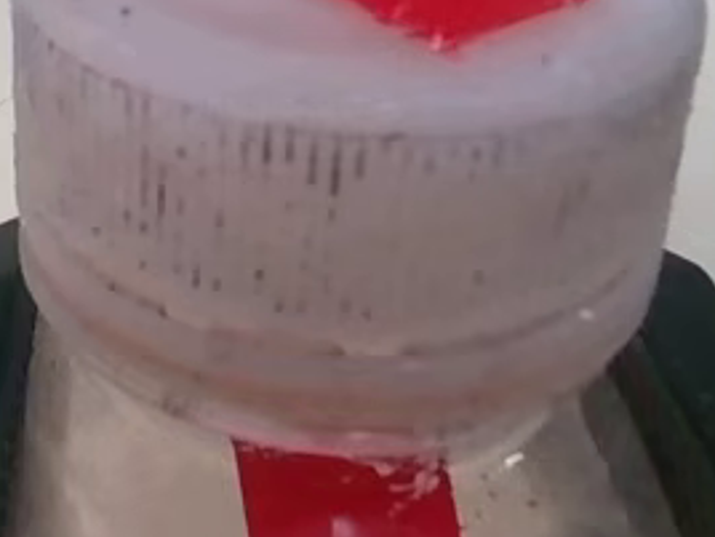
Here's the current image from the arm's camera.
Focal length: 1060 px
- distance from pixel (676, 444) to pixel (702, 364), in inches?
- 0.2 in
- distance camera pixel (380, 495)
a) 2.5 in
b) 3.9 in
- a
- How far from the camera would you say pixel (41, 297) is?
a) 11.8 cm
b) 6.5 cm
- b
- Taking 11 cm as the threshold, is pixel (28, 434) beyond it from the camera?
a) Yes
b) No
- b
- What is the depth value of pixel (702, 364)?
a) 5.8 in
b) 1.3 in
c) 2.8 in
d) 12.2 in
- c
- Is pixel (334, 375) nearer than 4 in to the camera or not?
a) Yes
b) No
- a
